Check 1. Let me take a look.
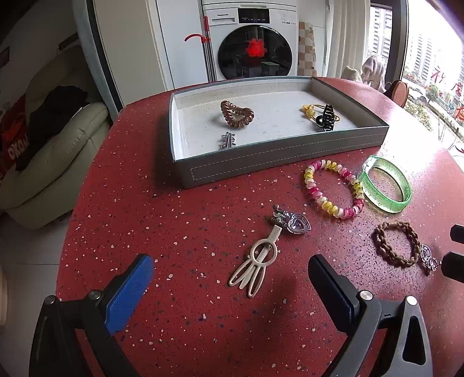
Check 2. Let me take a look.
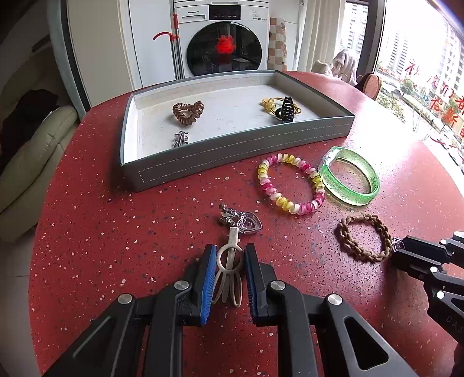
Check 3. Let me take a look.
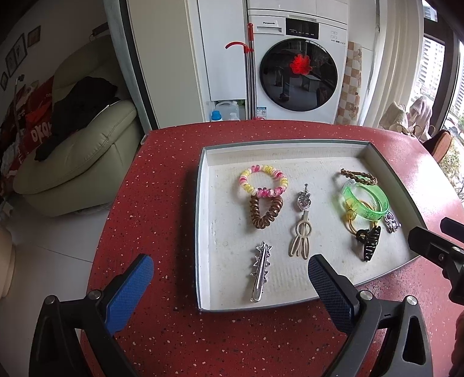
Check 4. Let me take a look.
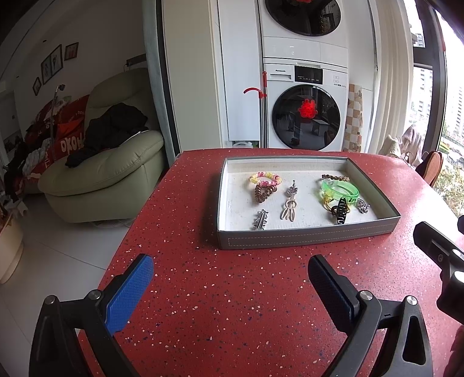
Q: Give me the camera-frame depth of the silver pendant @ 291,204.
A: Approximately 29.6cm.
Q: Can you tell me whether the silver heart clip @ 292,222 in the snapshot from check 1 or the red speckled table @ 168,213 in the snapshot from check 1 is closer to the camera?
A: The silver heart clip.
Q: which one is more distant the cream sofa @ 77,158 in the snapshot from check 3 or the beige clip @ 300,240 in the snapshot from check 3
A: The cream sofa.
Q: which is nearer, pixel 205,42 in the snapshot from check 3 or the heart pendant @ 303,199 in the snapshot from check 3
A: The heart pendant @ 303,199 in the snapshot from check 3.
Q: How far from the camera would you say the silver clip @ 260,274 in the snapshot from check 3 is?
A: Approximately 16.4cm.
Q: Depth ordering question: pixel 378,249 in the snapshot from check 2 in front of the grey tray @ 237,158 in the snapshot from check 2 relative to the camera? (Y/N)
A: Y.
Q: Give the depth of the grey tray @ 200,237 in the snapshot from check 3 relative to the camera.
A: Approximately 18.0cm.
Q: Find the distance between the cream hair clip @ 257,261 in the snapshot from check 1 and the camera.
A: Approximately 12.6cm.
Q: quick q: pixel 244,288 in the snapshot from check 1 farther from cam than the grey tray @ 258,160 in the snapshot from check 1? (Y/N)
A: N.
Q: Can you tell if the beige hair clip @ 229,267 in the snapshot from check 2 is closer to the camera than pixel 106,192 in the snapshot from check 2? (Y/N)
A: Y.
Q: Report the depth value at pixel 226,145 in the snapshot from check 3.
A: Approximately 26.3cm.
